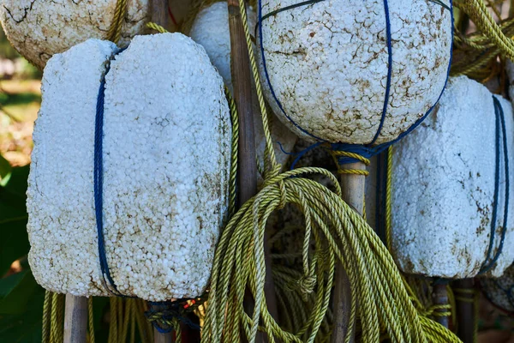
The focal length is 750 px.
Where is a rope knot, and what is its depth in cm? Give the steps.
Location: (170, 315)
Edge pixels: (146, 316), (199, 304)
Span in pixels = √((199 − 146)² + (316 − 304)²) = 54 px
True span ≈ 6.6 cm
Distance = focal length × true span ÷ span in pixels = 750 × 6.6 ÷ 54 = 91.7 cm
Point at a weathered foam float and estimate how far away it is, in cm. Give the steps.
Location: (135, 170)
Edge pixels: (110, 293), (148, 36)
Span in pixels = √((148 − 110)² + (293 − 36)²) = 260 px
True span ≈ 29.8 cm
Distance = focal length × true span ÷ span in pixels = 750 × 29.8 ÷ 260 = 86.0 cm
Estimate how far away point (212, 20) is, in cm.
102.8
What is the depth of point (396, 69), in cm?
86.9
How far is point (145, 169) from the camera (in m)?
0.844
